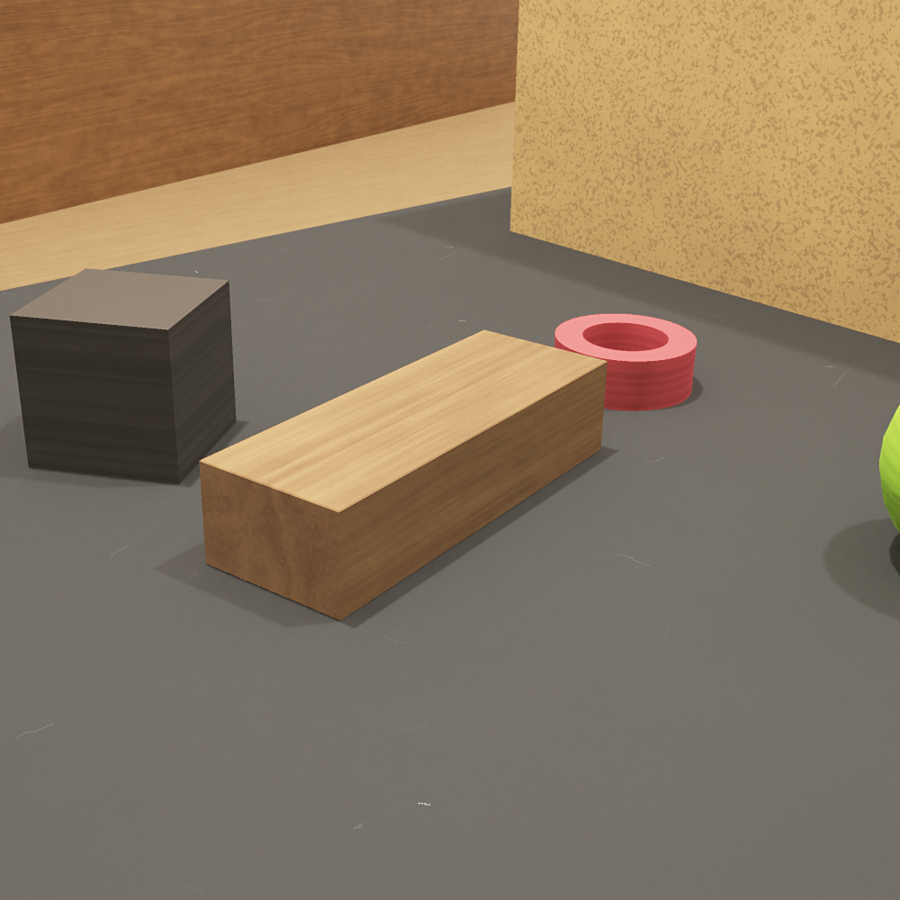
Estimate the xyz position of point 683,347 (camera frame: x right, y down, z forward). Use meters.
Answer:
(0.085, -0.037, 0.474)

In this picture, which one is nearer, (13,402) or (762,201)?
(13,402)

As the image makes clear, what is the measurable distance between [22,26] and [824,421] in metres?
3.75

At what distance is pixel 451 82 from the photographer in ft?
18.13

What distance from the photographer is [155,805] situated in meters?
0.27

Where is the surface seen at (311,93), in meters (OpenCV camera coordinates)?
(-0.512, -1.322, 4.824)

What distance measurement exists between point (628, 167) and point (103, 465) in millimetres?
319

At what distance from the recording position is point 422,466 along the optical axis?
349 mm

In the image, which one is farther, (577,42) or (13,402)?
(577,42)

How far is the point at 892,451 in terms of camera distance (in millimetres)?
353

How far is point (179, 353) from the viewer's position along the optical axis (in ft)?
1.30

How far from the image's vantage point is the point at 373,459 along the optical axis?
0.35 m

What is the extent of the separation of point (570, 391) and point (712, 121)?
228 mm

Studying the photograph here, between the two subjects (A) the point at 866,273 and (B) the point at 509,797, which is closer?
(B) the point at 509,797

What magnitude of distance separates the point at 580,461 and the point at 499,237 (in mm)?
277

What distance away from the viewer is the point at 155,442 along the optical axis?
402mm

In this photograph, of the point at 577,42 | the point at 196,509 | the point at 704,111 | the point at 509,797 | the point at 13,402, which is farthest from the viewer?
the point at 577,42

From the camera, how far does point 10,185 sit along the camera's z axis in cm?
384.5

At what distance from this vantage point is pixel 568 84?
63.4 centimetres

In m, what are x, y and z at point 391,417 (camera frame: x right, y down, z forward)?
(-0.017, -0.010, 0.377)

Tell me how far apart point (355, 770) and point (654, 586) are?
0.364ft

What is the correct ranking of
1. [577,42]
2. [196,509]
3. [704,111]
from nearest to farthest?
[196,509] → [704,111] → [577,42]

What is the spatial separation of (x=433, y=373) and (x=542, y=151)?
0.28 meters
